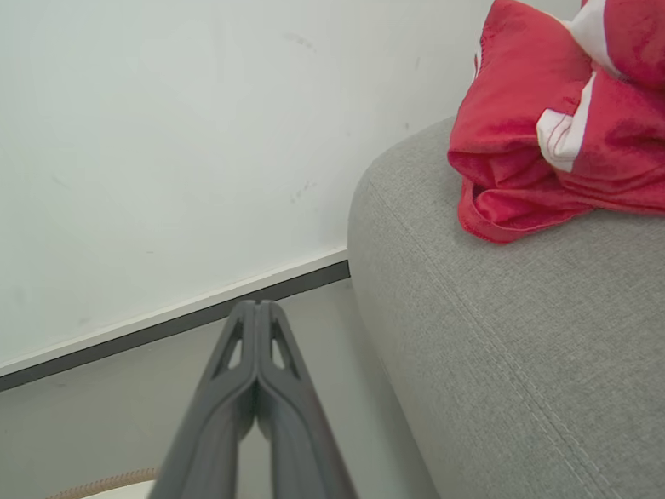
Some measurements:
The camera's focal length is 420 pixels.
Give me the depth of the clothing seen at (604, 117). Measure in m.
Approximately 0.232 m
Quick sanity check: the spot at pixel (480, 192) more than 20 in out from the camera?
No
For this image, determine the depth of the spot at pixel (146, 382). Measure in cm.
Approximately 72.7 cm
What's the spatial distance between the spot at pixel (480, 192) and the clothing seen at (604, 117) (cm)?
Approximately 8.7 cm
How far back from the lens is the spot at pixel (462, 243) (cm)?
Approximately 30.9 cm
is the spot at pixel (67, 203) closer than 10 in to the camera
No
